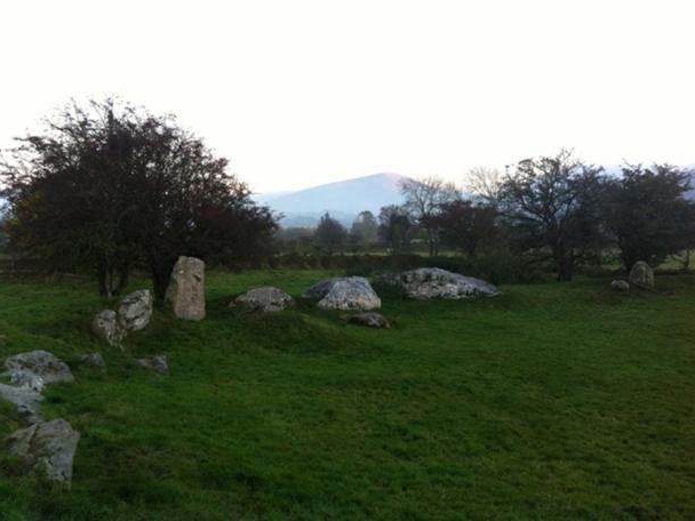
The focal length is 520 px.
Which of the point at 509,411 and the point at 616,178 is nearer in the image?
the point at 509,411

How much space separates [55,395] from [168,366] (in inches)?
125

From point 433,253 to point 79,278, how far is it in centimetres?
2753

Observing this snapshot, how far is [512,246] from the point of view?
2853 centimetres

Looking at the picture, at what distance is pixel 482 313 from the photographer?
61.4 ft

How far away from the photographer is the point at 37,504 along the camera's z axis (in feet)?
16.0

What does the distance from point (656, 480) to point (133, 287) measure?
20.6 meters

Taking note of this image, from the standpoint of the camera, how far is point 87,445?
6621 mm

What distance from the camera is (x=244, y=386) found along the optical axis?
10.0 m

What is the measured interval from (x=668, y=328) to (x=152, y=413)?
612 inches

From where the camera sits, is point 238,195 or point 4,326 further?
point 238,195

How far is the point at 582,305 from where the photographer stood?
795 inches

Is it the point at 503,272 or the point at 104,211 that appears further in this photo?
the point at 503,272

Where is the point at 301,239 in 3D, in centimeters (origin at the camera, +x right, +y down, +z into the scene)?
(-404, -184, 4553)

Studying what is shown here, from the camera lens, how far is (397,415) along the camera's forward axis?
891 cm

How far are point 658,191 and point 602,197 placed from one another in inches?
97.5

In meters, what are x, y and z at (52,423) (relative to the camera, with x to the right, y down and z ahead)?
(-3.45, 1.90, 6.09)

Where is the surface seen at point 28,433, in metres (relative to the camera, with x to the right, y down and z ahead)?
(-3.59, 1.94, 5.86)

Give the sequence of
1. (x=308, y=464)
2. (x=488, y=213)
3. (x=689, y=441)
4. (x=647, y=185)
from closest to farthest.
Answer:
(x=308, y=464) → (x=689, y=441) → (x=647, y=185) → (x=488, y=213)

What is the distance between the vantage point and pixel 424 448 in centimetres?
762

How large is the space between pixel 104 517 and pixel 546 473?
17.9ft

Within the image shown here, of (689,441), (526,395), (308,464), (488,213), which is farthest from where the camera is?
(488,213)

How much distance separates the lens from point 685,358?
43.1ft
